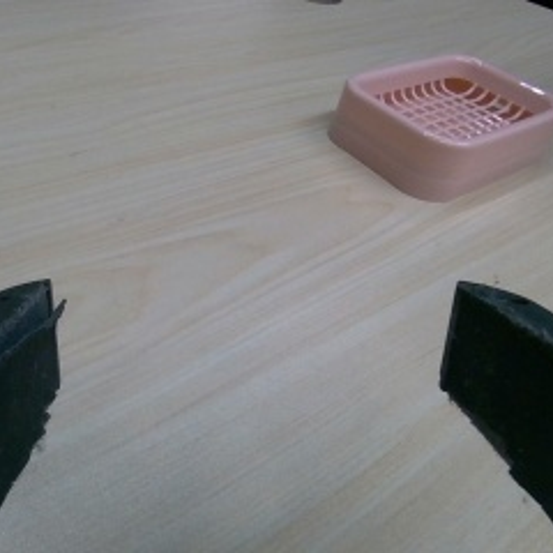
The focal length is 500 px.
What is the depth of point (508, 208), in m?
0.269
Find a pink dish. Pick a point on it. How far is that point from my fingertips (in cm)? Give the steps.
Where the fingertips would meet: at (250, 310), depth ≈ 11.4 cm
Pink dish: at (443, 120), depth ≈ 29.9 cm
Ahead = object depth − fingertip depth = 29.9 − 11.4 = 18.5 cm
Right of the fingertips ≈ 13.2 cm
Down from the fingertips ≈ -10.1 cm
Straight-line distance = √(ahead² + right² + down²) = √(18.5² + 13.2² + (-10.1)²) = 24.9 cm
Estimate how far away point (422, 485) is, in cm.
15.8
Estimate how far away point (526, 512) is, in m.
0.155
